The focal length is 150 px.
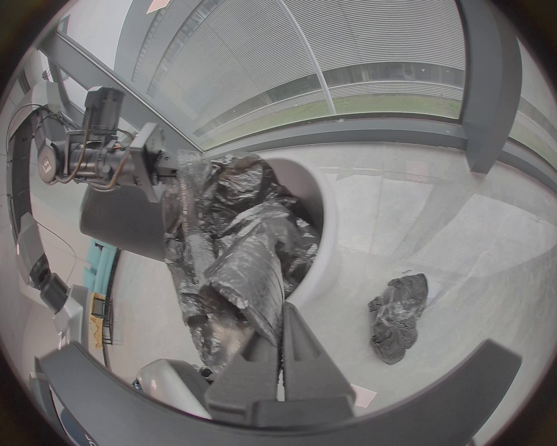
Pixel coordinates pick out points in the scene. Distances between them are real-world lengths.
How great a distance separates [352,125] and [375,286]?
0.461m

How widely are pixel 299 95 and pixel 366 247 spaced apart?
527 millimetres

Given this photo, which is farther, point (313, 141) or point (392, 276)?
point (313, 141)

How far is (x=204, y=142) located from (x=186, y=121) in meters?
0.183

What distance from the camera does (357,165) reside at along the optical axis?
0.386 metres

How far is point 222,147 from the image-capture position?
808 millimetres

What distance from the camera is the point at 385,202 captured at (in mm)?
312

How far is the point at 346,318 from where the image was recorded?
263mm

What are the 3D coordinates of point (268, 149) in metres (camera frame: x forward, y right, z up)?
(0.629, -0.041, 0.334)

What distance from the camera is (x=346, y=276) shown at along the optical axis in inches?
11.83

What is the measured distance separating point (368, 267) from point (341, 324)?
0.435 feet

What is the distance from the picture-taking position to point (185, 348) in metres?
0.454

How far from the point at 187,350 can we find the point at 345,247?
2.356 ft

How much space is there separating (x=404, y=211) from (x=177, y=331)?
0.936 meters

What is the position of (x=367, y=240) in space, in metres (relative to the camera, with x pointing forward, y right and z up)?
(0.307, 0.202, -0.037)

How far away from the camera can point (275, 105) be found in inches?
19.51

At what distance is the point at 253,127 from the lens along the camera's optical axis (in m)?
0.641

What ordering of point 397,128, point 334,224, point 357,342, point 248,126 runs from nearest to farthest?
point 334,224 → point 357,342 → point 397,128 → point 248,126

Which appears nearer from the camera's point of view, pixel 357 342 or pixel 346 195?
pixel 357 342

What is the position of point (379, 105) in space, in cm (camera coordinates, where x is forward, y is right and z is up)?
(33.5, 31.6, 36.8)

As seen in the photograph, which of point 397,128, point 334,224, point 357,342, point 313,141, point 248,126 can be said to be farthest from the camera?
point 248,126

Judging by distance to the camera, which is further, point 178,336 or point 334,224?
point 178,336

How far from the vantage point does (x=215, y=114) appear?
623 millimetres
